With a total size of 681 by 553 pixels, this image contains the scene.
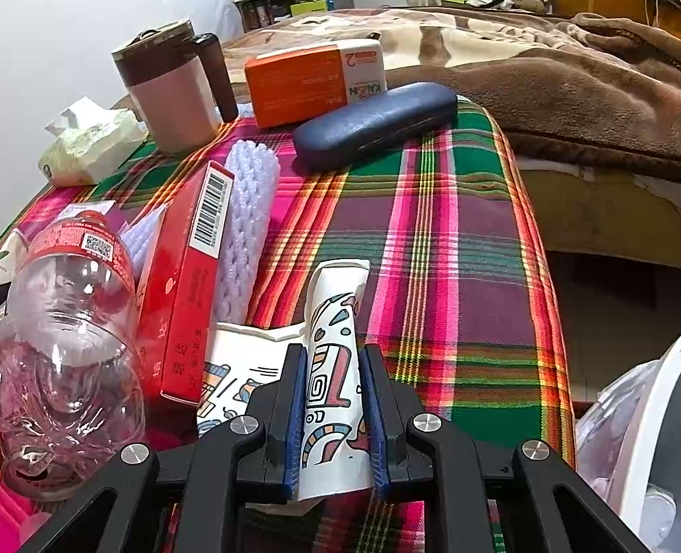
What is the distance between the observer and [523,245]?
0.579ft

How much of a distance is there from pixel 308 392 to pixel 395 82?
526mm

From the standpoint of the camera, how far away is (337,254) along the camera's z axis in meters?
0.19

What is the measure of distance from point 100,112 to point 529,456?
51.0 cm

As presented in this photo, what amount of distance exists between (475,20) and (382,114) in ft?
3.99

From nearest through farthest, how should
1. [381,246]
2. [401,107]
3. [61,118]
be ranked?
[381,246], [401,107], [61,118]

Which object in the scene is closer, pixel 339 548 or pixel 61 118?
pixel 339 548

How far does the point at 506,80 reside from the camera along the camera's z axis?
43.0 cm

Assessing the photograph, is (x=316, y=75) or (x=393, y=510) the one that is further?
(x=316, y=75)

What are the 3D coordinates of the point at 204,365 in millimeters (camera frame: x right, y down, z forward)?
(-48, 31, 117)

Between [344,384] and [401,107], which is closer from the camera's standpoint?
[344,384]

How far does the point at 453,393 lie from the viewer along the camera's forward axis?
0.13 m

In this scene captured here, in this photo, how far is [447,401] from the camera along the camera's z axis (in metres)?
0.13

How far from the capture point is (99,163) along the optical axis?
0.32 metres

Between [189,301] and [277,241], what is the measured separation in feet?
0.30

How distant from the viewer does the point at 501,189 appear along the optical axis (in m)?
0.21

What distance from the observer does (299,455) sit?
3.16 inches

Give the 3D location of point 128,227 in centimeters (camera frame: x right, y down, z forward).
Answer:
(-15.8, -3.5, 23.1)

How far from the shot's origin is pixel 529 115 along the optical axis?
16.66 inches

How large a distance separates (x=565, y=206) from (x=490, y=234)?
394 mm

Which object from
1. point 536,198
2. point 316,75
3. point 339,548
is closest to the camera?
point 339,548

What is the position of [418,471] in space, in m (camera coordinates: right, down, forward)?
(0.017, 0.042, 0.068)
